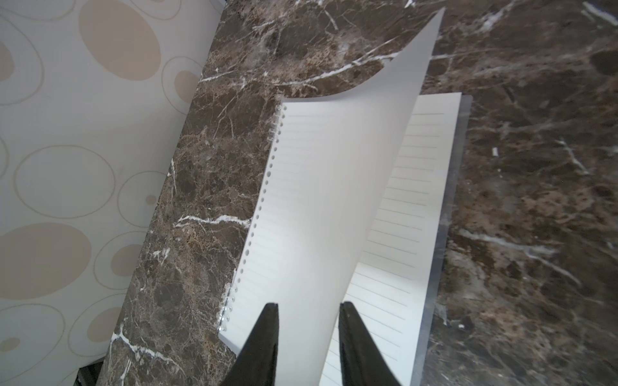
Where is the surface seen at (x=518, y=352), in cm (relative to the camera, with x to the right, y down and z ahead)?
(12.5, 8.8, 12.8)

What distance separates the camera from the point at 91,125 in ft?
1.10

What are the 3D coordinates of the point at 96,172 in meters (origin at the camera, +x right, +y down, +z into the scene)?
(-0.339, -0.031, 0.349)

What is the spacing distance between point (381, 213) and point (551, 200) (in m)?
0.10

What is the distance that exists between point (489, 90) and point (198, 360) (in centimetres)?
37.5

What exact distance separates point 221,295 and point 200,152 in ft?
0.67

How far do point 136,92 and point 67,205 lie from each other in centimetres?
19.9

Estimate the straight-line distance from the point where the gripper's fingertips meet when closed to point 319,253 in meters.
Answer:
0.11

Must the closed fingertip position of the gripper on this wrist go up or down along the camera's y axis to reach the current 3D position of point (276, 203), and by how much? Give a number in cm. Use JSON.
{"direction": "up", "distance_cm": 3.9}

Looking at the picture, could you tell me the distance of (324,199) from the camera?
0.22 meters

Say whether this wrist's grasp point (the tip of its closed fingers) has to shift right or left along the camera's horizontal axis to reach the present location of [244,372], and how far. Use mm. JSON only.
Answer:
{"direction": "left", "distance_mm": 18}

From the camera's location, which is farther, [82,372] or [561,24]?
[82,372]

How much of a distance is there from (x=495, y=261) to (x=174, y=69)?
53.7 cm

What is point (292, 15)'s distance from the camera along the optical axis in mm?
304

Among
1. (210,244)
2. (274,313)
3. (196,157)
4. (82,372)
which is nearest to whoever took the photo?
(274,313)

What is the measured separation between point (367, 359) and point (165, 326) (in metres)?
0.33

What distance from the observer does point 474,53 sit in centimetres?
17.6

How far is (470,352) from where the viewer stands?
137mm

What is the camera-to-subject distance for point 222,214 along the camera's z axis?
0.28 metres

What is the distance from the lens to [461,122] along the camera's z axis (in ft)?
0.56

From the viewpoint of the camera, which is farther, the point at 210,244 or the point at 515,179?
the point at 210,244

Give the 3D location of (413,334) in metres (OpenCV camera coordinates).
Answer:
(0.076, 0.094, 0.153)

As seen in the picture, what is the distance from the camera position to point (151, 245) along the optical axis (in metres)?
0.35

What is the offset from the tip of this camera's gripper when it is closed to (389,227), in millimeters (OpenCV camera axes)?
(68, -23, 83)

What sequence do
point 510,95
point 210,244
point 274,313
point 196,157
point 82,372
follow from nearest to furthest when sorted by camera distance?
point 274,313 < point 510,95 < point 210,244 < point 196,157 < point 82,372

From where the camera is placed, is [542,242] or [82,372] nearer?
[542,242]

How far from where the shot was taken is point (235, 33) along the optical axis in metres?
0.37
